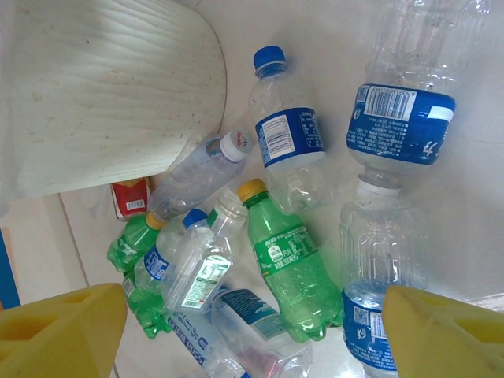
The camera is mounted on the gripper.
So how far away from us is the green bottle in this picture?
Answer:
Roughly 10.9 inches
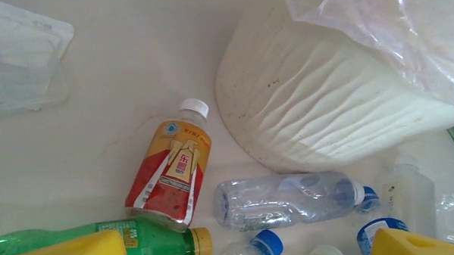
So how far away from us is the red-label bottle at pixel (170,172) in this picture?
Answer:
Roughly 10.2 inches
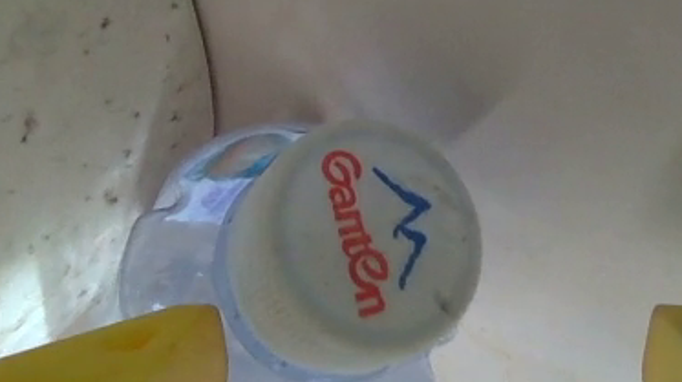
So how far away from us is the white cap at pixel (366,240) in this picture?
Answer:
Roughly 3.4 inches
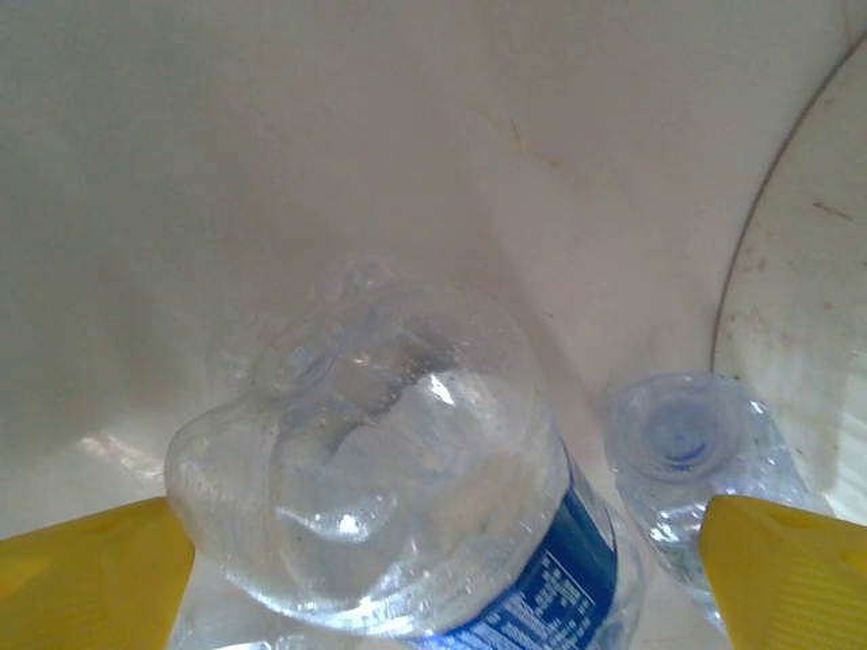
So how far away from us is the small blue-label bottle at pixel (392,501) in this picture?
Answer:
Roughly 3.8 inches
